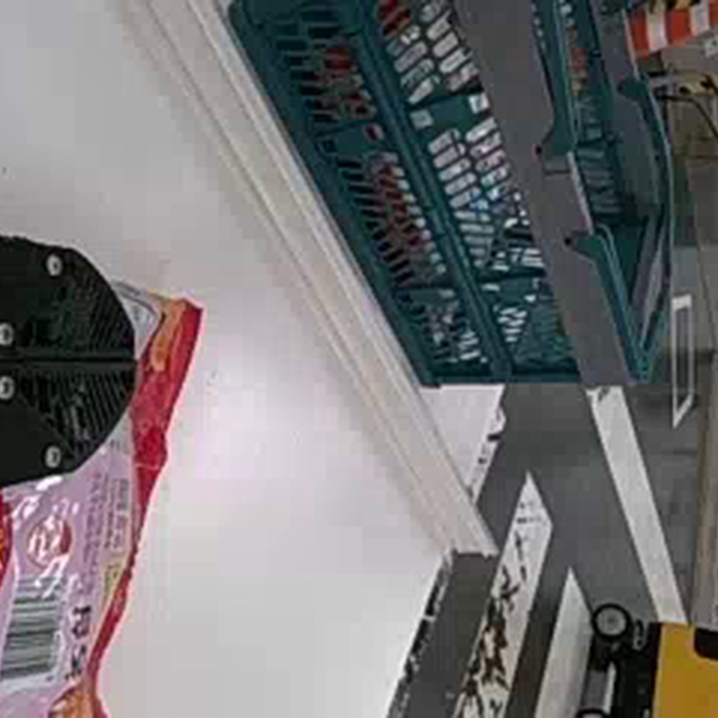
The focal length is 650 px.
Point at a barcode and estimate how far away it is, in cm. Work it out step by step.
Location: (28, 656)
Edge pixels: (6, 628), (59, 639)
Span in pixels = √((59 - 6)² + (639 - 628)²) = 54 px
Physical span ≈ 1.7 cm
Distance from the camera = focal length × physical span / span in pixels = 650 × 1.7 / 54 = 20.5 cm
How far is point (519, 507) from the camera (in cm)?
261.3
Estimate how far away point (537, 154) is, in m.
0.335
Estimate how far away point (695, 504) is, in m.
6.115
